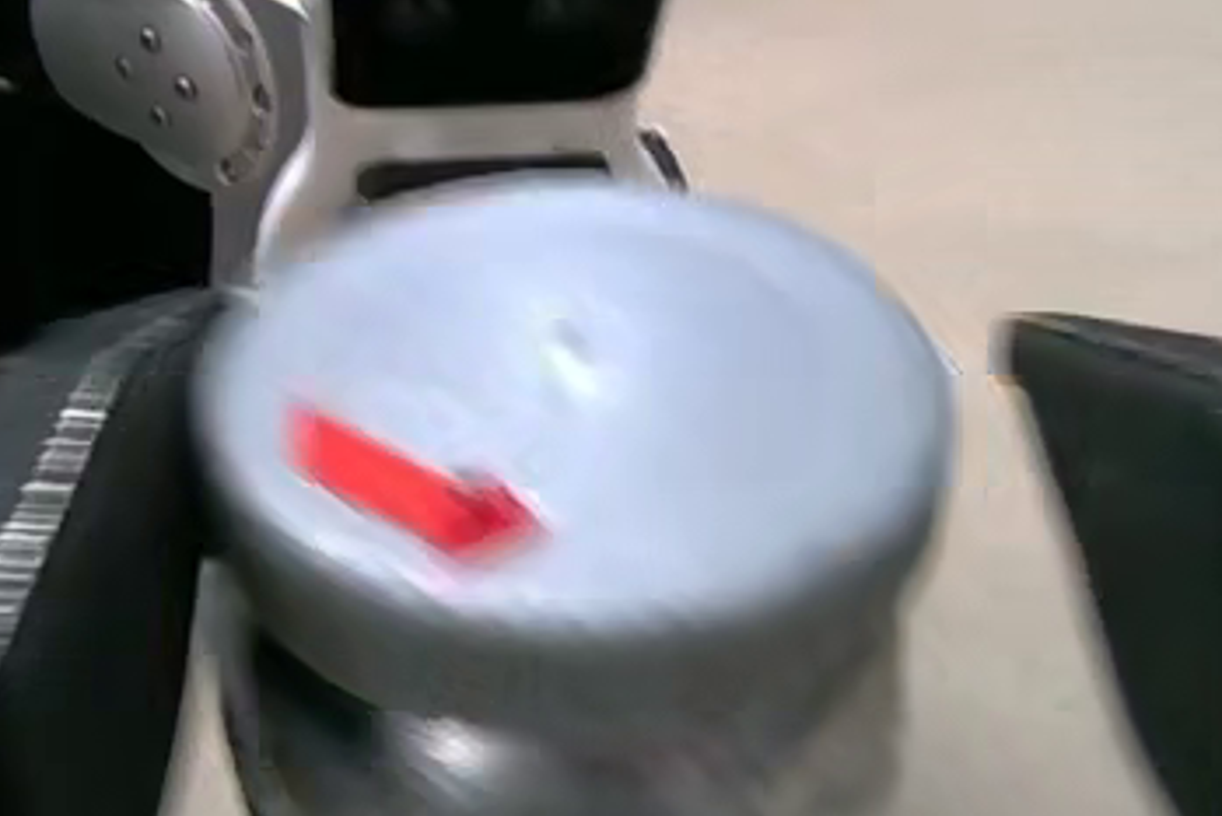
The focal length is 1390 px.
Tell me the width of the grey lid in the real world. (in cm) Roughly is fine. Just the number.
5
